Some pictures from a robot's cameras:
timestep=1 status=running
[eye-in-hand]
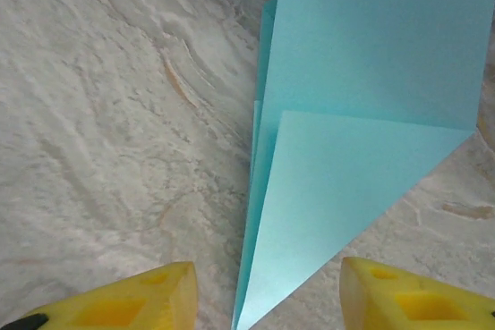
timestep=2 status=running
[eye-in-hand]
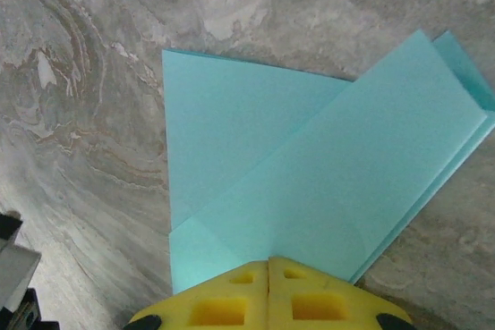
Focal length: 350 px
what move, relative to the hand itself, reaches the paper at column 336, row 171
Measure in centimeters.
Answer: 1.4 cm to the right, 3.5 cm up and 0.5 cm back to reach the paper at column 336, row 171.
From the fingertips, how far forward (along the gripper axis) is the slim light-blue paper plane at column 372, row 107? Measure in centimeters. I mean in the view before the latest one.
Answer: 6.1 cm ahead.
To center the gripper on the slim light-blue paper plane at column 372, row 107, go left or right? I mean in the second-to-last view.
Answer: right
